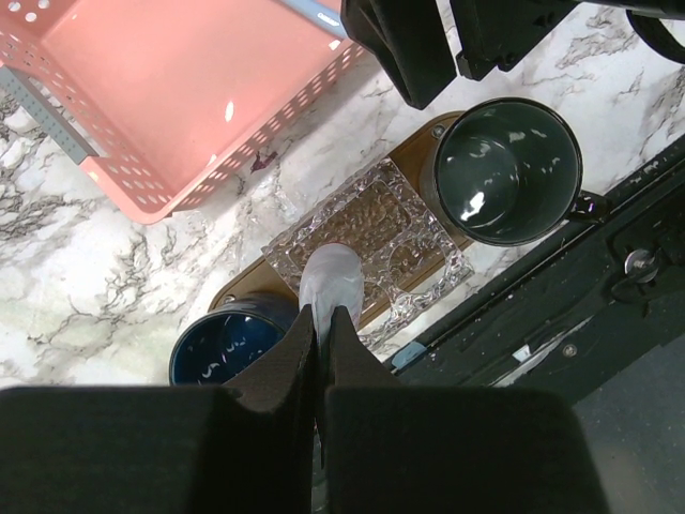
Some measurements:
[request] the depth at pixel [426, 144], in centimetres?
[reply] 33.8 cm
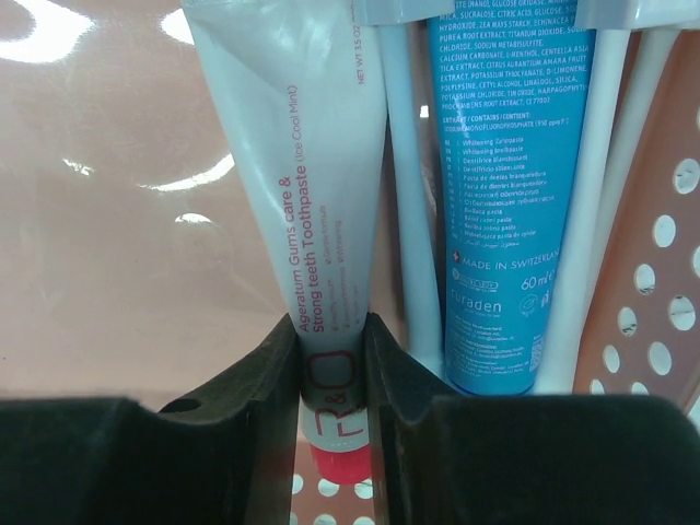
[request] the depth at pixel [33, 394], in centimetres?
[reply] 19.1 cm
